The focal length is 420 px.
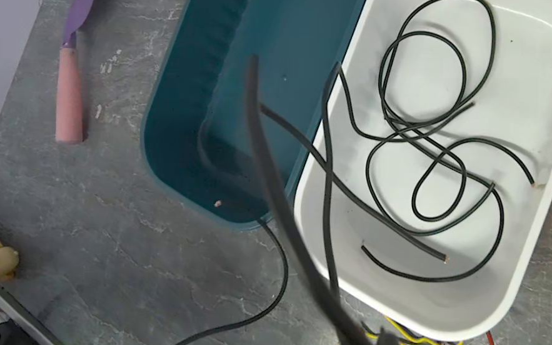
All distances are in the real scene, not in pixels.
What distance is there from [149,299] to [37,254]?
17.6 cm

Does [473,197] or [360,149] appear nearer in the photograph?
[473,197]

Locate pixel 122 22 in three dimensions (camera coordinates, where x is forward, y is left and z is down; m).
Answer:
(0.530, 0.174, -0.169)

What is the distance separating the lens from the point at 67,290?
54.8cm

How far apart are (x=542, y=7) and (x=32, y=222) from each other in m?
0.597

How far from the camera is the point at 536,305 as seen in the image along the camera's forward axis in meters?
0.289

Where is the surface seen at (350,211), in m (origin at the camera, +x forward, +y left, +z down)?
(0.363, -0.067, 0.030)

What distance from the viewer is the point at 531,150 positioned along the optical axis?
28.7 cm

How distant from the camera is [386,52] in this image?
13.20 inches

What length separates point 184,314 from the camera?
1.509ft

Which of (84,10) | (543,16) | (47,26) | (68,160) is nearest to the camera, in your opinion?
(543,16)

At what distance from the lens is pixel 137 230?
0.499 metres

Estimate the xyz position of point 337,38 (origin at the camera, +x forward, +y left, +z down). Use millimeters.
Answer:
(374, -58, -117)

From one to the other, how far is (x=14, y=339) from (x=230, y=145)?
1.120 ft

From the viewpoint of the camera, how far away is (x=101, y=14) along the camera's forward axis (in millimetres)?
550

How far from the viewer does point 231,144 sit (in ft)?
1.426

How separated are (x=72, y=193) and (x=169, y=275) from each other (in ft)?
0.551

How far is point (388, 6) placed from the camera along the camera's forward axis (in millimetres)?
310

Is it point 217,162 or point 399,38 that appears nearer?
point 399,38

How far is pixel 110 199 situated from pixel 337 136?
0.299 metres

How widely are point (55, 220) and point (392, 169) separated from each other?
1.351ft

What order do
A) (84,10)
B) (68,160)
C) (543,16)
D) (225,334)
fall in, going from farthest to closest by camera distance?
(68,160), (84,10), (225,334), (543,16)
